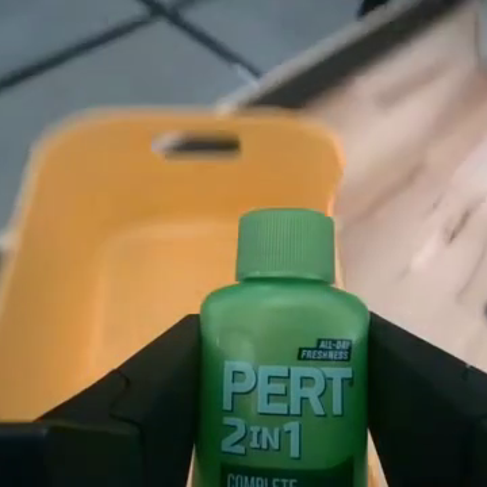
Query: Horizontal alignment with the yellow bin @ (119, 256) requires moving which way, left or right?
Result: left
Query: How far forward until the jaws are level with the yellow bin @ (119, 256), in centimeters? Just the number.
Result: 13.9
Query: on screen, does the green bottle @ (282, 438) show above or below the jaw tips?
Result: below
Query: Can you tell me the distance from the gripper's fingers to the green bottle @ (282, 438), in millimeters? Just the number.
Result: 33
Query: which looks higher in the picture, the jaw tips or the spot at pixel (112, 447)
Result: the jaw tips
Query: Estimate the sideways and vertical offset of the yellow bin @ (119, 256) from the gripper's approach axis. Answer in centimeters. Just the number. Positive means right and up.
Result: (-8.1, -3.6)
